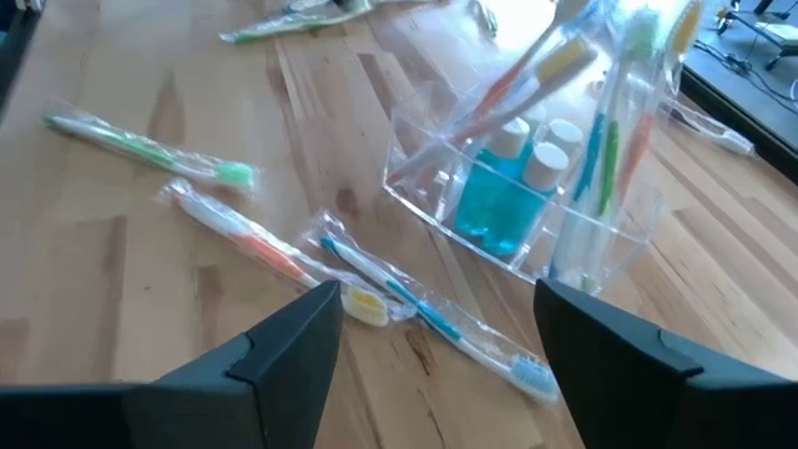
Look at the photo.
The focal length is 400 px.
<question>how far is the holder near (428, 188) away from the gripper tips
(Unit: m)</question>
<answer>0.230 m</answer>
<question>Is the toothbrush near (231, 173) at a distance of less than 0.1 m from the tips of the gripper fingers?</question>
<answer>no</answer>
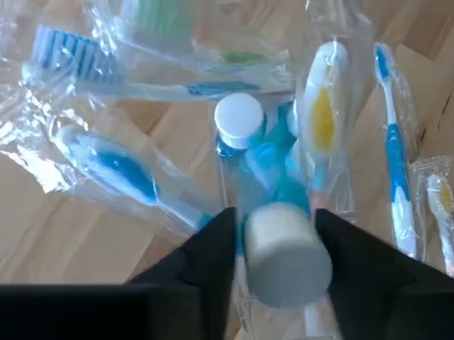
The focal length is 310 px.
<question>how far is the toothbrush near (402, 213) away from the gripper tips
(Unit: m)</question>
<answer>0.159 m</answer>
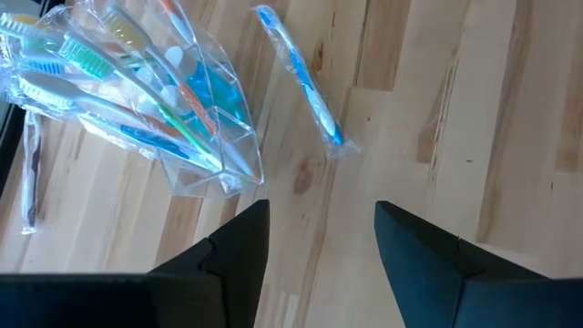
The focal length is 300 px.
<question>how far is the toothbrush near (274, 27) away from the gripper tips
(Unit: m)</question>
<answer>0.283 m</answer>
